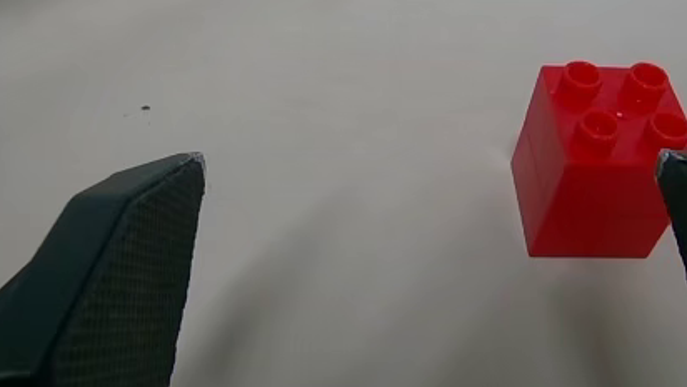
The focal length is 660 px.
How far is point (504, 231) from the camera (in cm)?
15.7
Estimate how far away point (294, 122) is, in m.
0.179
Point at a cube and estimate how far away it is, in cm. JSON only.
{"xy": [602, 159], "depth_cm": 13.0}
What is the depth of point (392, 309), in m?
0.140
